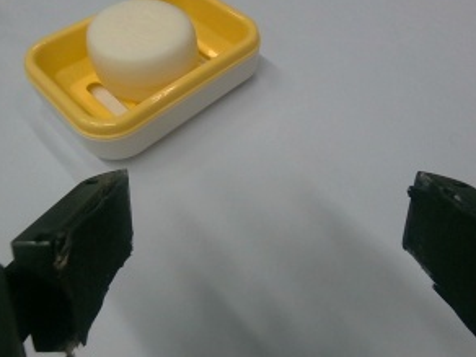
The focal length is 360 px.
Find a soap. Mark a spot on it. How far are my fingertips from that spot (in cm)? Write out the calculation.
Where the fingertips would meet: at (260, 194), depth ≈ 11.2 cm
Soap: at (141, 31), depth ≈ 20.4 cm
Ahead = object depth − fingertip depth = 20.4 − 11.2 = 9.2 cm
Right of the fingertips ≈ -6.2 cm
Down from the fingertips ≈ -8.9 cm
Straight-line distance = √(ahead² + right² + down²) = √(9.2² + (-6.2)² + (-8.9)²) = 14.2 cm
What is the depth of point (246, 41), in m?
0.22
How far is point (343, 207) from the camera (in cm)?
19.9
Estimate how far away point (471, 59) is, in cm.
27.4
